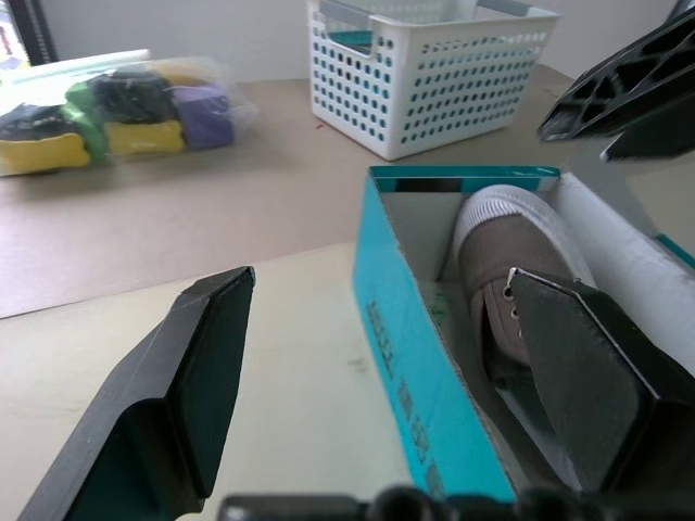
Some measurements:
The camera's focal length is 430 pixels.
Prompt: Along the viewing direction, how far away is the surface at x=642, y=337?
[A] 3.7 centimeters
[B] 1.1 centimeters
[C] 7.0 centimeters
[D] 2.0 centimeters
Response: C

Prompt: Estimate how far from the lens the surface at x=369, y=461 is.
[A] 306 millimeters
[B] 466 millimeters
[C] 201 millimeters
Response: C

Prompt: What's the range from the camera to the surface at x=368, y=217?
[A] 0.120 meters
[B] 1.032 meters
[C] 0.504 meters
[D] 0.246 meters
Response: D

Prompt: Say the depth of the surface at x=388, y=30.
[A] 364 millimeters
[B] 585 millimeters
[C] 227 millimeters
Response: A

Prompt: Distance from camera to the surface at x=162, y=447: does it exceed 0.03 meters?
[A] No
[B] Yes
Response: B

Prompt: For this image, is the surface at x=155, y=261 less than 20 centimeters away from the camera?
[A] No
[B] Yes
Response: A

